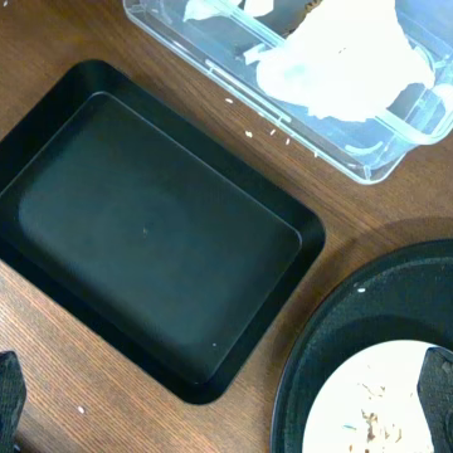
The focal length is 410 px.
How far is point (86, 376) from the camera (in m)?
0.34
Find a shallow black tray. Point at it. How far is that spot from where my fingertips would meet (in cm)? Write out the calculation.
Where the fingertips would meet: at (221, 371), depth ≈ 9.5 cm
Shallow black tray: at (166, 244), depth ≈ 37.4 cm
Ahead = object depth − fingertip depth = 37.4 − 9.5 = 27.9 cm
Right of the fingertips ≈ -5.2 cm
Down from the fingertips ≈ -1.8 cm
Distance = √(ahead² + right² + down²) = √(27.9² + (-5.2)² + (-1.8)²) = 28.4 cm
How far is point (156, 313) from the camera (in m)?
0.36
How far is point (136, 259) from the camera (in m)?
0.37
